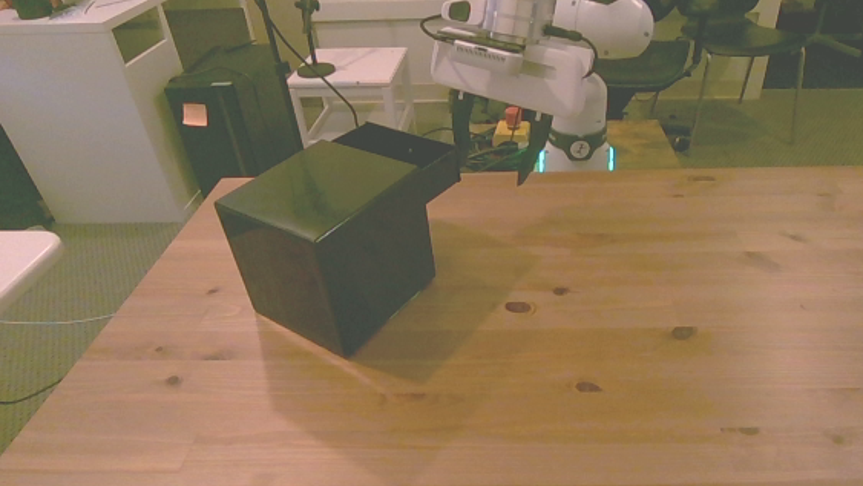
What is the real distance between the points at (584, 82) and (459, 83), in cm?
15.7
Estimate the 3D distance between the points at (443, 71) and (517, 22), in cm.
12.9
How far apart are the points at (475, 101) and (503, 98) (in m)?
0.058
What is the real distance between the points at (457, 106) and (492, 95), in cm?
5.8
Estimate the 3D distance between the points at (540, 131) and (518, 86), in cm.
5.7
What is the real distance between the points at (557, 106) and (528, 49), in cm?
7.2
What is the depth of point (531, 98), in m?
0.693
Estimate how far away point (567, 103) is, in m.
0.671
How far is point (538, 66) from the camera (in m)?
0.681
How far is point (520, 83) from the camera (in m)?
0.695
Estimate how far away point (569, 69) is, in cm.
66.0
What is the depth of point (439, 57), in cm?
74.1
